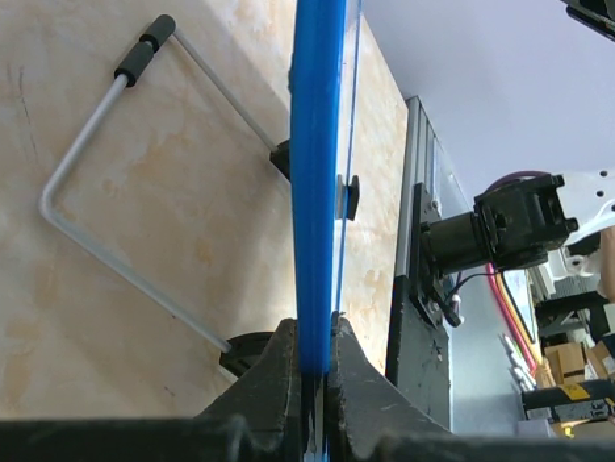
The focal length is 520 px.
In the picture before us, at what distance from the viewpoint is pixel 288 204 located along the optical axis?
0.355 m

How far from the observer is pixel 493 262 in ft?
1.756

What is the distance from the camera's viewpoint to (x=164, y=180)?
0.253 meters

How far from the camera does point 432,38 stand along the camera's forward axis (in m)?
0.738

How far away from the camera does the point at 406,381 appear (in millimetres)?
438

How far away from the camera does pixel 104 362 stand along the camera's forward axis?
193mm

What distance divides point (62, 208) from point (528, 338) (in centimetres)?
98.4

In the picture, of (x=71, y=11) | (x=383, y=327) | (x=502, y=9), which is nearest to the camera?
(x=71, y=11)

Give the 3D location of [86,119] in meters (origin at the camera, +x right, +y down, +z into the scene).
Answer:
(-0.094, -0.047, 0.222)

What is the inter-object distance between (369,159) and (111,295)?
36.9 cm

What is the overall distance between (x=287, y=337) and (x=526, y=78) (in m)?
0.747

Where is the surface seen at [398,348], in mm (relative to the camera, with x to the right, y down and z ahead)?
(79, 102, 440)

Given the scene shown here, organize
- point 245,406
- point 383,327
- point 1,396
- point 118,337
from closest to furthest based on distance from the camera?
point 245,406
point 1,396
point 118,337
point 383,327

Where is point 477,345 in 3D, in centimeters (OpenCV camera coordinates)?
(23.6, 15.9, 70.0)

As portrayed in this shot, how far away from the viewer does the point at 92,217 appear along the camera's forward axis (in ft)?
0.687

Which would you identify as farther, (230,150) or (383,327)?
(383,327)

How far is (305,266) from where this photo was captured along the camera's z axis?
0.082 metres

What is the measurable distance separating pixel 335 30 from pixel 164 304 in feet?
0.604

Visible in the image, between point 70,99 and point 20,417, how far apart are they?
128mm

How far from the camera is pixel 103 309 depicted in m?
0.200

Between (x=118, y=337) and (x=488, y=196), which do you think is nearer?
(x=118, y=337)

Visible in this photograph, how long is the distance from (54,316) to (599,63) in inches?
30.65

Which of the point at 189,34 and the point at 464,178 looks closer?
the point at 189,34
